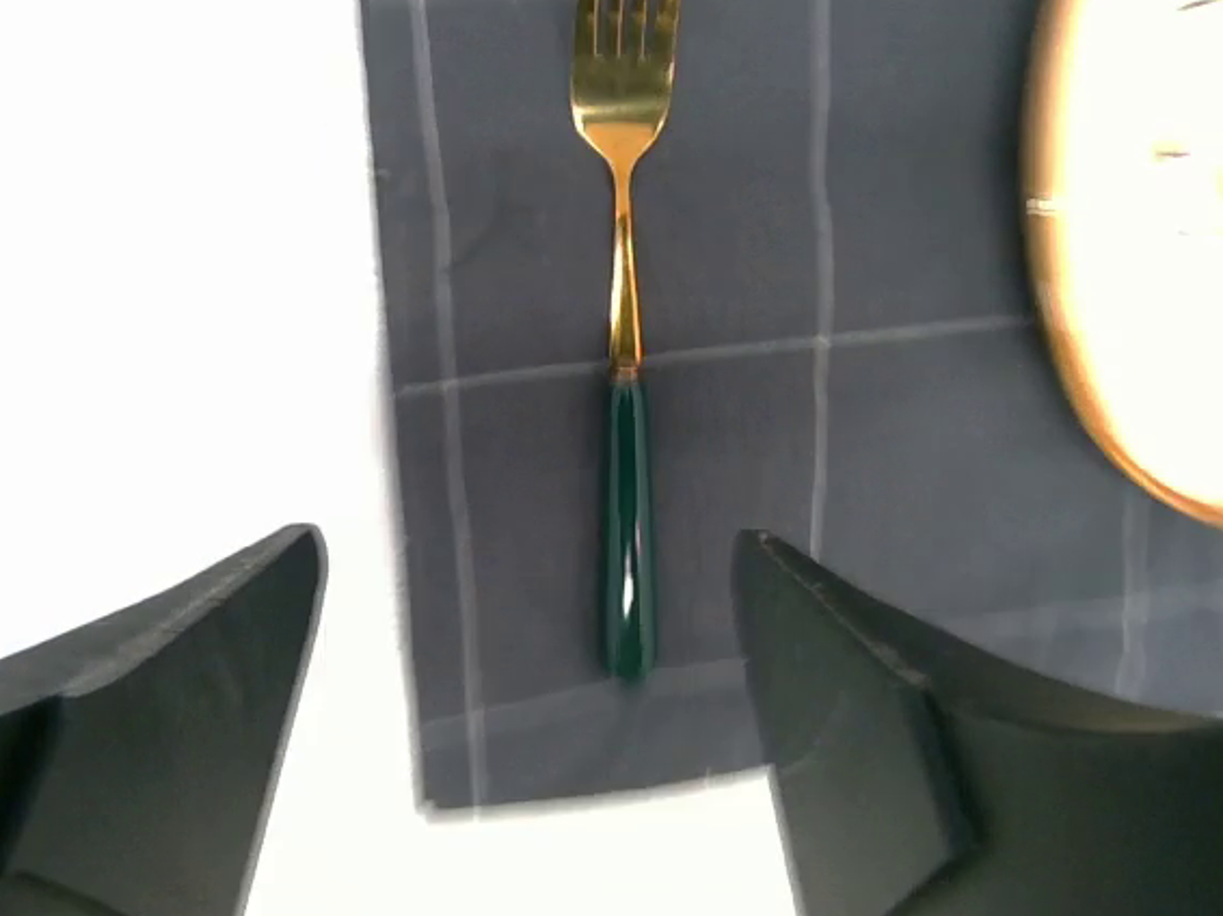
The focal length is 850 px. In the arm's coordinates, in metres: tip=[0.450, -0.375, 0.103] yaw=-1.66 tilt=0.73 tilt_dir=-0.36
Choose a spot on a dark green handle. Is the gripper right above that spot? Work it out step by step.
Dark green handle: at (627, 554)
Spot straight below the gripper: (481, 470)
Offset right in the image ~ 0.037 m
Offset up in the image ~ -0.023 m
Image right, in the arm's axes = (cos(yaw), sin(yaw)) = (cos(-1.66), sin(-1.66)) = (-0.089, -0.996)
Image up, in the arm's axes = (-sin(yaw), cos(yaw)) = (0.996, -0.089)
Move = offset right * image right + offset up * image up = 0.037 * (-0.089, -0.996) + (-0.023) * (0.996, -0.089) = (-0.026, -0.035) m
Goal = tip + move = (0.450, -0.375) + (-0.026, -0.035) = (0.424, -0.410) m
Length of the move = sqrt((-0.026)**2 + (-0.035)**2) = 0.044 m
Lined up (within 0.02 m)? 0.044 >= 0.02, so no
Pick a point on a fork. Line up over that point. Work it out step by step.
Fork: at (623, 46)
Spot straight below the gripper: (481, 470)
Offset right in the image ~ 0.033 m
Offset up in the image ~ 0.099 m
Image right, in the arm's axes = (cos(yaw), sin(yaw)) = (cos(-1.66), sin(-1.66)) = (-0.089, -0.996)
Image up, in the arm's axes = (-sin(yaw), cos(yaw)) = (0.996, -0.089)
Move = offset right * image right + offset up * image up = 0.033 * (-0.089, -0.996) + 0.099 * (0.996, -0.089) = (0.096, -0.042) m
Goal = tip + move = (0.450, -0.375) + (0.096, -0.042) = (0.546, -0.417) m
Length of the move = sqrt(0.096**2 + (-0.042)**2) = 0.105 m
Lined up before the move (within 0.02 m)? 0.105 >= 0.02, so no
